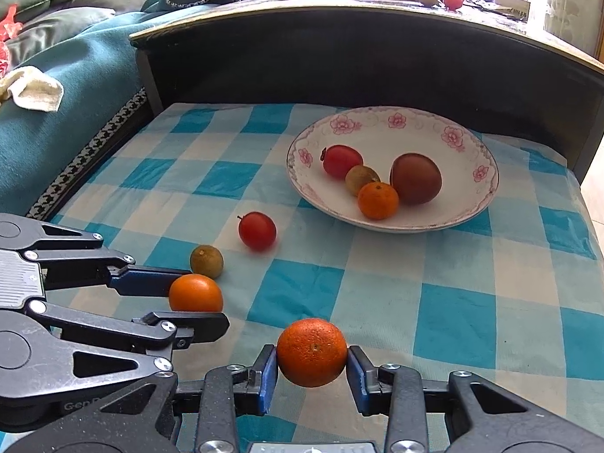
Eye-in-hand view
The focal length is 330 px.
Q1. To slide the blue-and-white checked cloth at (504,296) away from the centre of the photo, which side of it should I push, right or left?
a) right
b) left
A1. b

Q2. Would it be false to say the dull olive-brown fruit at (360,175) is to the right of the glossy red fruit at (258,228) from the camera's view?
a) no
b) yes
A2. a

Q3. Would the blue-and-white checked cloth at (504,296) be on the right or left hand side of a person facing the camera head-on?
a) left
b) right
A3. a

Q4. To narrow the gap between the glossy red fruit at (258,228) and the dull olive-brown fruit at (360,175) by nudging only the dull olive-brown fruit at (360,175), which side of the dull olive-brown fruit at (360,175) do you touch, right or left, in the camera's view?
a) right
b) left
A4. a

